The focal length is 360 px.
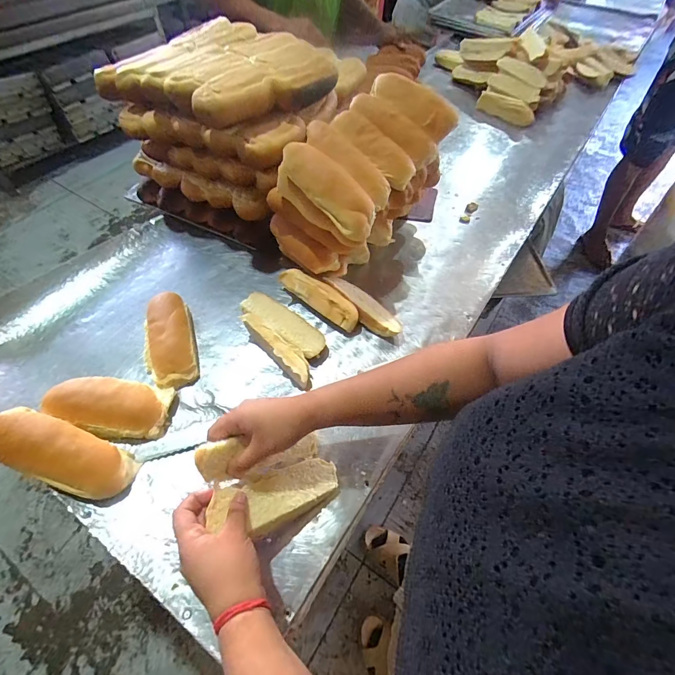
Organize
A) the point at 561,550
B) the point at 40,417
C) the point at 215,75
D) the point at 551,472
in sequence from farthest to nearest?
1. the point at 215,75
2. the point at 40,417
3. the point at 551,472
4. the point at 561,550

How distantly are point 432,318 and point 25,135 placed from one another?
2.442 m

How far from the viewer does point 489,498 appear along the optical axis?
19.1 centimetres

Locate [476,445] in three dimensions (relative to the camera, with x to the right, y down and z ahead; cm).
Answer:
(8.4, 6.6, 21.9)

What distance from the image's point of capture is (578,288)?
1.832 metres

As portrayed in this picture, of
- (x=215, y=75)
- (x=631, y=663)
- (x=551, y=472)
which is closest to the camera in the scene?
(x=631, y=663)

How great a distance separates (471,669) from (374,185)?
0.488 meters

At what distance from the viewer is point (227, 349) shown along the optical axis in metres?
0.546

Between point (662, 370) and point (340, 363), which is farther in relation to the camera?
point (340, 363)

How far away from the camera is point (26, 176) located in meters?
2.019

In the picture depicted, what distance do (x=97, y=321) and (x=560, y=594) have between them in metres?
0.636

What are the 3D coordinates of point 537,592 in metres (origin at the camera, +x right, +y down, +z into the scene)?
(0.081, 0.103, 0.146)

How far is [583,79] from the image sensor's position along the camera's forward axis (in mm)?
1104

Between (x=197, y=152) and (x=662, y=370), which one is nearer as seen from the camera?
(x=662, y=370)

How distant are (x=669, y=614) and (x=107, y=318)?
0.657 meters

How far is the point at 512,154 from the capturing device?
2.948 feet

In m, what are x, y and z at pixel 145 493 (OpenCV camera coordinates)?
(-0.227, 0.185, 0.426)

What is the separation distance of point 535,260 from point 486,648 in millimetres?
1045

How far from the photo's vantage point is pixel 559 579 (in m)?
0.145

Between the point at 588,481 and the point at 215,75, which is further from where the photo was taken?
the point at 215,75

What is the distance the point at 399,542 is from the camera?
1094mm

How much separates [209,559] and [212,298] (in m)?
0.402

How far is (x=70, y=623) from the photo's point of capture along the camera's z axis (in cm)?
101.8
